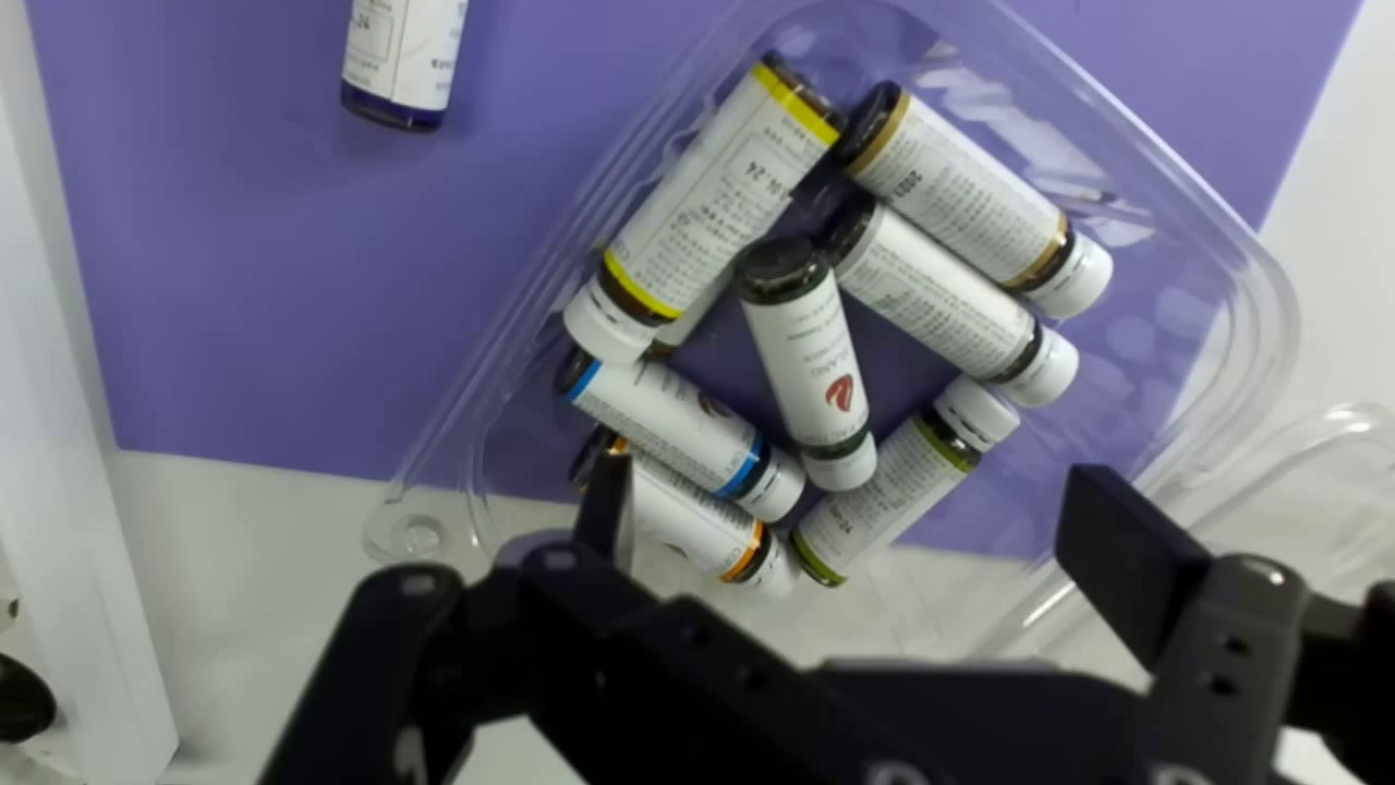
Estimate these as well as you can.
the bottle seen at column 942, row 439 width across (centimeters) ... 2.1
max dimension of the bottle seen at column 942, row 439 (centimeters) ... 7.9
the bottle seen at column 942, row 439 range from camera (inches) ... 9.1
